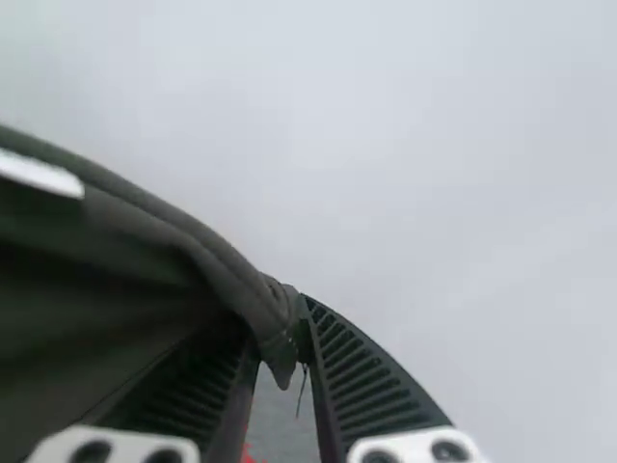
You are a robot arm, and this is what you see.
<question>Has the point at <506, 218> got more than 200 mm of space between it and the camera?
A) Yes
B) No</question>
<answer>A</answer>
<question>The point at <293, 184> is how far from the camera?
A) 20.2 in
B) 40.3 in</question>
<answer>A</answer>
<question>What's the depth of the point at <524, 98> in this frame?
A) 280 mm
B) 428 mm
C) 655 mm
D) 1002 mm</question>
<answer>B</answer>
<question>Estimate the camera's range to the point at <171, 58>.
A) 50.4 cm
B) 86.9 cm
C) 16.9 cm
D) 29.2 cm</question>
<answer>A</answer>
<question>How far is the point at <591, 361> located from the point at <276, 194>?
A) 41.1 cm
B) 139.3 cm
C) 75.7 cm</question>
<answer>A</answer>
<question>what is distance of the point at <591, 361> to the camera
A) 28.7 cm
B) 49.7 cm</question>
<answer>B</answer>
